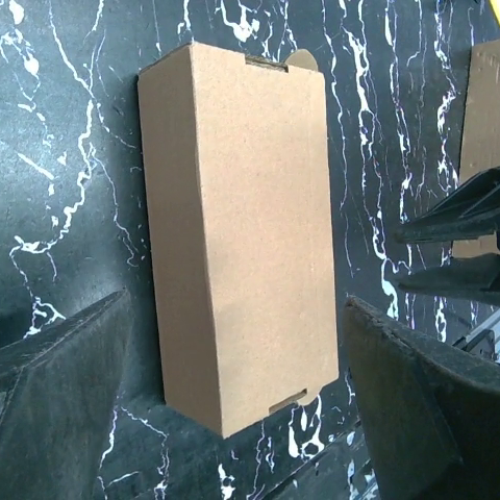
the cardboard at [233, 122] aperture needed (metres) = 0.102
depth at the cardboard at [233, 122] (metres) = 0.189
the cardboard at [233, 122] overall length (metres) = 0.177
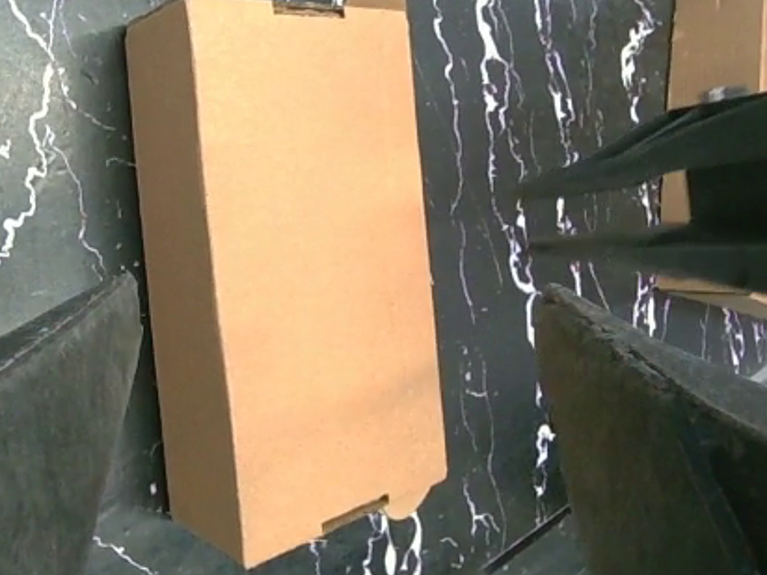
the box at [287, 257] aperture needed (metres) = 0.104
depth at the box at [287, 257] (metres) = 0.241
the box at [287, 257] overall length (metres) = 0.179
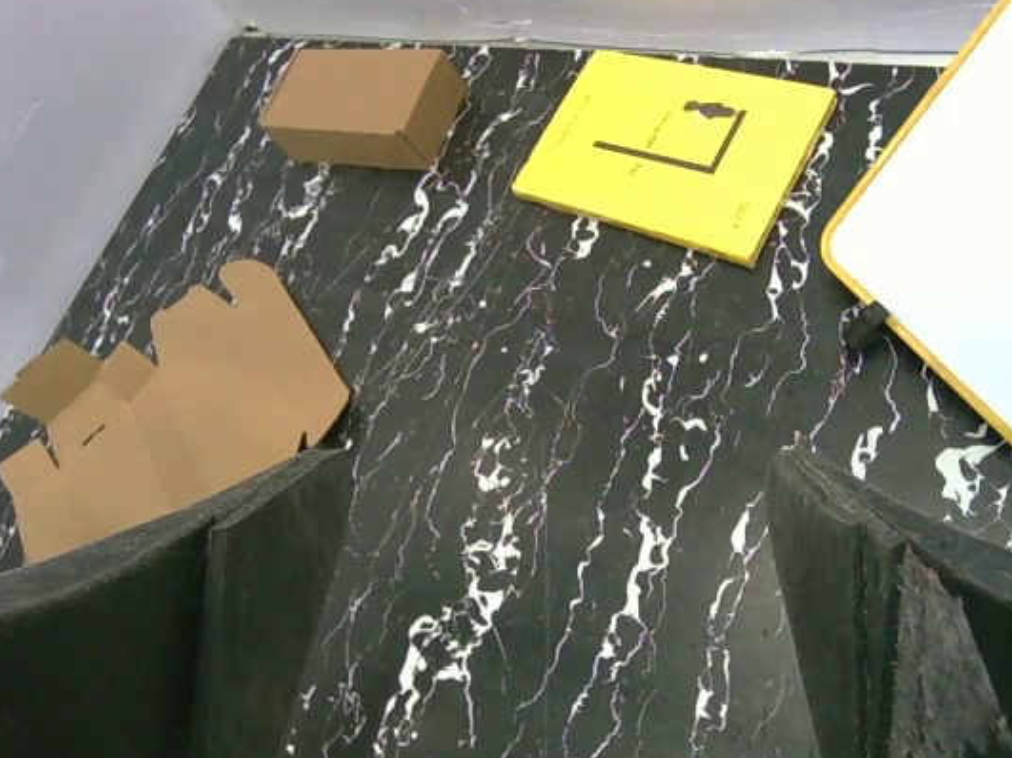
depth at the cardboard at [242, 389] (metres) = 0.652
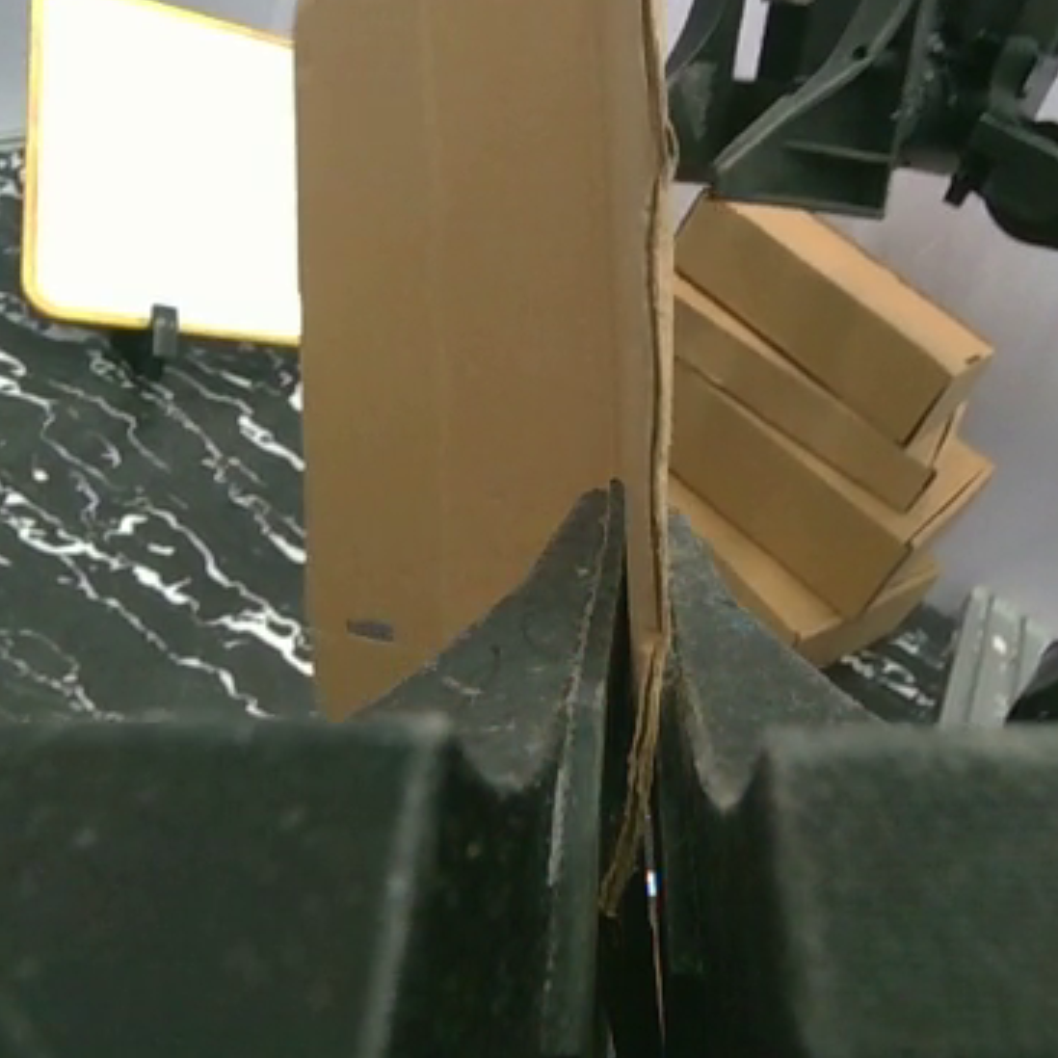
depth at the cardboard at [836, 536] (metres) = 0.634
